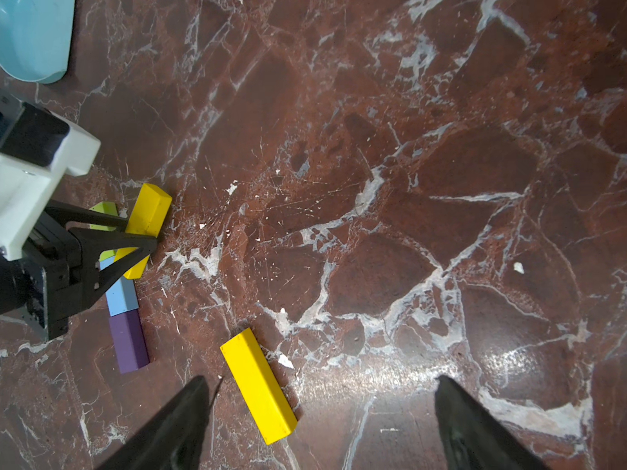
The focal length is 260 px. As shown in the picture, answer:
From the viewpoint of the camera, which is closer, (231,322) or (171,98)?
(231,322)

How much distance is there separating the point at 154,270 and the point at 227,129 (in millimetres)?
168

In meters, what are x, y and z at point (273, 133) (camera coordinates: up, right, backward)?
(0.086, -0.036, -0.244)

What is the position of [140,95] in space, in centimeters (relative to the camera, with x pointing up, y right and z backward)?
(14.6, -19.5, -30.4)

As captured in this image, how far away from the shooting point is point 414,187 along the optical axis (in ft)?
0.661

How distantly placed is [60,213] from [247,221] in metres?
0.154

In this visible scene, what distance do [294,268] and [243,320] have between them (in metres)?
0.075

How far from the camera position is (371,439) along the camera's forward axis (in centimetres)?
21.7

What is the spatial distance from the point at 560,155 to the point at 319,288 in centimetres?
19.2

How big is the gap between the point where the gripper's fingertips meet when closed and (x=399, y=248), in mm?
135

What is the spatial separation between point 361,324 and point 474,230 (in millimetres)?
110

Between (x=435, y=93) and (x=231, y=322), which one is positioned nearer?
(x=435, y=93)

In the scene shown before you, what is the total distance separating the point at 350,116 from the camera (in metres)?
0.218

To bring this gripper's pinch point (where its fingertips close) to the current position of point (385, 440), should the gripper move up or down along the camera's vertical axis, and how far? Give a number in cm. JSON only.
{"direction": "down", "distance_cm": 10.5}

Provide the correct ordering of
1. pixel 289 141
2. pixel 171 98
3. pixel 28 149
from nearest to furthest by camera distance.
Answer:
1. pixel 28 149
2. pixel 289 141
3. pixel 171 98

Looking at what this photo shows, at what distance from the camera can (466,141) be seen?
188 mm

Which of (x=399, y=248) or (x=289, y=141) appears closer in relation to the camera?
(x=399, y=248)

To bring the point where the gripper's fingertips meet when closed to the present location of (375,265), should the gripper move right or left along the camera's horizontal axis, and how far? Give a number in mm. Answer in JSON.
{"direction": "right", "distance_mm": 47}

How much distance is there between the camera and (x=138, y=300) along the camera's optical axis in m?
0.312

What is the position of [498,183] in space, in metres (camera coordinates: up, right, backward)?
(0.033, 0.129, -0.181)

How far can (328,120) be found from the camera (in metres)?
0.225

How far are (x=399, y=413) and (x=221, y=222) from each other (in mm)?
223

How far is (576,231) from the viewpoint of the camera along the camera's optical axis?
16.6 centimetres

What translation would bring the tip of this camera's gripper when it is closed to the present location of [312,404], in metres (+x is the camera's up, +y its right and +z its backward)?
(-0.090, -0.004, -0.141)

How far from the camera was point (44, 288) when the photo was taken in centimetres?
18.1

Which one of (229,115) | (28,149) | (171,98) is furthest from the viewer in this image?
(171,98)

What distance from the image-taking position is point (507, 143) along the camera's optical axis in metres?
0.179
